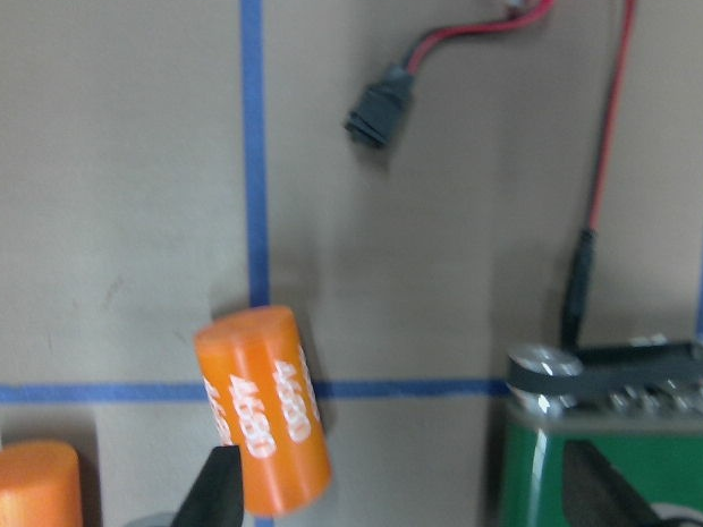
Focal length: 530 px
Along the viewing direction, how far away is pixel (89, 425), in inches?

about 10.6 inches

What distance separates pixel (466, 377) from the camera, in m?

about 0.272 meters

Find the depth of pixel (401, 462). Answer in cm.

about 27.7 centimeters

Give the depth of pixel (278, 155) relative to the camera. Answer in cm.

about 25.8 centimeters

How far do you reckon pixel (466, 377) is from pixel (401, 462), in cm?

about 5.7 centimeters

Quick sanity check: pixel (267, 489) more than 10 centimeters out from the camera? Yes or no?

yes

